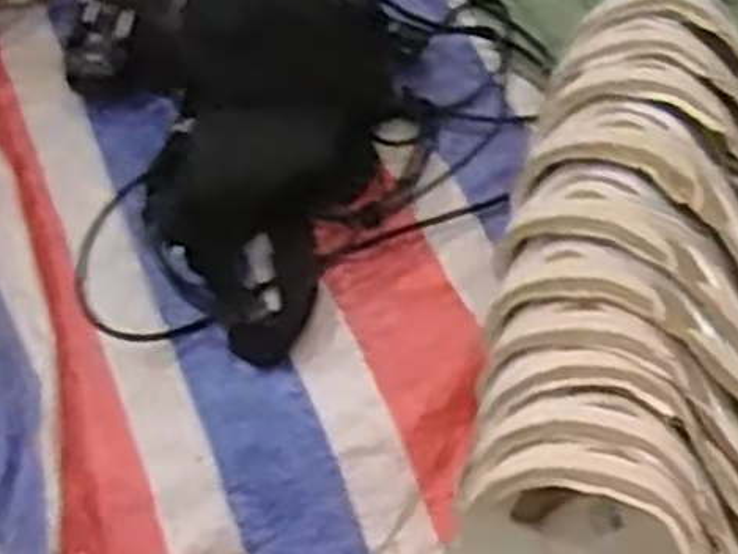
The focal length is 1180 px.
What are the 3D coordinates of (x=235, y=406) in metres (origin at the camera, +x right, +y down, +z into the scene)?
(-0.091, 0.089, 0.823)

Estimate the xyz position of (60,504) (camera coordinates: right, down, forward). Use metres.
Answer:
(-0.195, 0.144, 0.777)

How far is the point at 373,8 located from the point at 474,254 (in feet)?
0.660

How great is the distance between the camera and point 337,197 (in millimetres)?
867

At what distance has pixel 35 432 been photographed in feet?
2.677

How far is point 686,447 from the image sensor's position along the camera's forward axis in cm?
63.1

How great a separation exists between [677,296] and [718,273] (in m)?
0.039

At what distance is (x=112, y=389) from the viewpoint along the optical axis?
83.5 centimetres

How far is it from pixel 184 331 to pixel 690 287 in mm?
373

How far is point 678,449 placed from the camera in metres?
0.626

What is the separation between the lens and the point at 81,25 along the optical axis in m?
0.973

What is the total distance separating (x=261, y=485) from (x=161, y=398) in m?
0.101

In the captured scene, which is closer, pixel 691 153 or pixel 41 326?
pixel 691 153

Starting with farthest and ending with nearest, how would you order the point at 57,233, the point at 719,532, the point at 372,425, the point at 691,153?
1. the point at 57,233
2. the point at 372,425
3. the point at 691,153
4. the point at 719,532

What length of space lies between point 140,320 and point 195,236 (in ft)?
0.243

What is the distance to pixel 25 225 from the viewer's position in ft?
2.980

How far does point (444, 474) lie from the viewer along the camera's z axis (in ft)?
2.563

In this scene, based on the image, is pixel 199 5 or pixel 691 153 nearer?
pixel 691 153

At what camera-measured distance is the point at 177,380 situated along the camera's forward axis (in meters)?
0.841

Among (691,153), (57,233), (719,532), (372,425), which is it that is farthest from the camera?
(57,233)

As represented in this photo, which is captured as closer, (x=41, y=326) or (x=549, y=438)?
(x=549, y=438)

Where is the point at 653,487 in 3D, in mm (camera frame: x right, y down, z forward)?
(147, 109, 605)

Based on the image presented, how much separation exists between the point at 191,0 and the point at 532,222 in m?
0.309
